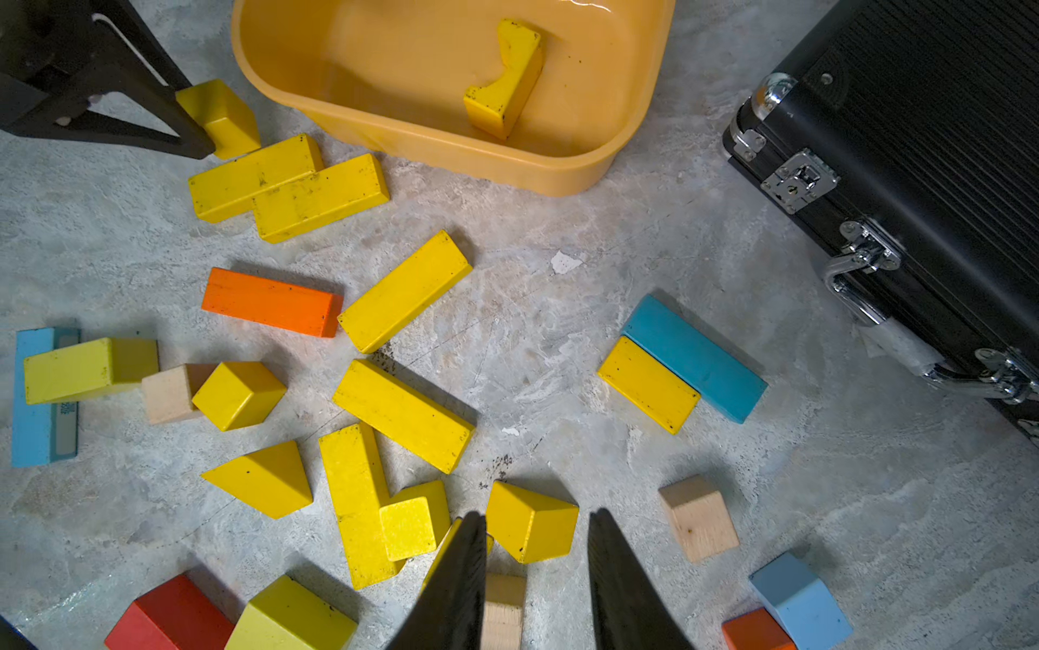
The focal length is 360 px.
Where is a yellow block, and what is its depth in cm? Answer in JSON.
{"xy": [431, 272], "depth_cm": 24.2}
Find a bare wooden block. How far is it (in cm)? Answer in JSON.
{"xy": [694, 504], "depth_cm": 20.8}
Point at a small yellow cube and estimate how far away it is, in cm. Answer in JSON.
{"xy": [239, 394], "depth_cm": 22.6}
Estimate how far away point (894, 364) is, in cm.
23.8
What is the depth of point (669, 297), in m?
0.25
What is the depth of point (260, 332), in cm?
25.6
